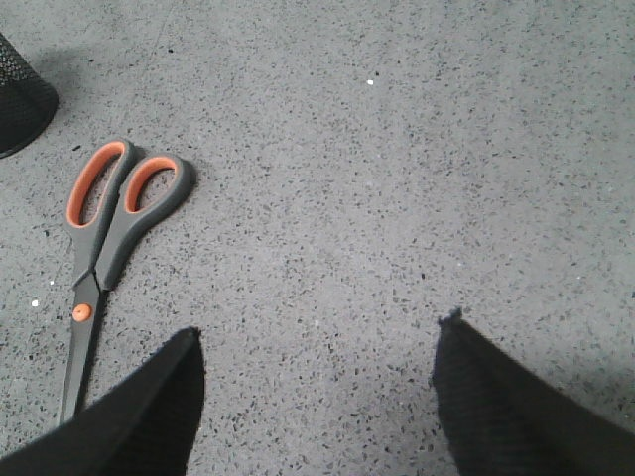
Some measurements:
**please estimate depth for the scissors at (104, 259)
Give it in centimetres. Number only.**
28.3

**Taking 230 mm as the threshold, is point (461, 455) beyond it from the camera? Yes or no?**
no

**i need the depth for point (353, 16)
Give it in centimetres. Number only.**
37.2

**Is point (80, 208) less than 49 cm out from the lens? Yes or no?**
yes

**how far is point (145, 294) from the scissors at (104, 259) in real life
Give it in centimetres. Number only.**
3.3

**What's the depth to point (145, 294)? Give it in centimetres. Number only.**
27.6

